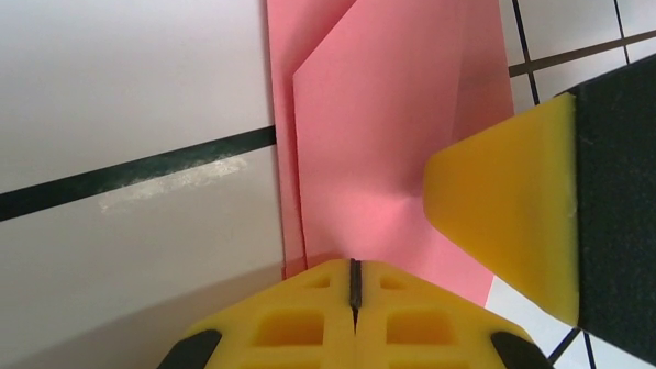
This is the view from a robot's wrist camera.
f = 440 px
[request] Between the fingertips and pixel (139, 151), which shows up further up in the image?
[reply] pixel (139, 151)
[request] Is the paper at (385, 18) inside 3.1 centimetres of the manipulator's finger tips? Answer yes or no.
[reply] no
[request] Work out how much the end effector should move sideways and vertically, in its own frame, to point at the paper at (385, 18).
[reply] right: 0.8 centimetres and up: 4.7 centimetres
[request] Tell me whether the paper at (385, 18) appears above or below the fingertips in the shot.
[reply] above
